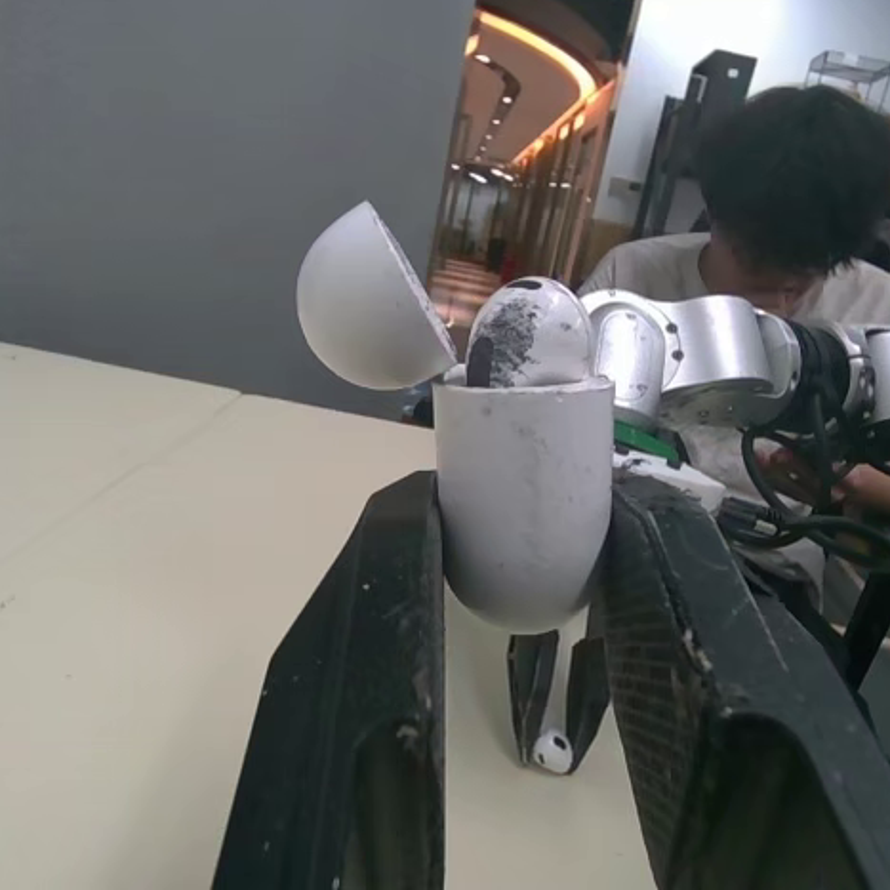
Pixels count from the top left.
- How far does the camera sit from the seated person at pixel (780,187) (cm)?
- Roughly 79.8 cm.
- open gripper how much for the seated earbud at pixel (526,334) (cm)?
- Just about 1.4 cm.
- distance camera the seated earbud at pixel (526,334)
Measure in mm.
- The seated earbud at pixel (526,334) sits about 81 mm away.
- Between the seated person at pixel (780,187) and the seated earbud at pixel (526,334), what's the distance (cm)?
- Estimated: 83.2 cm.
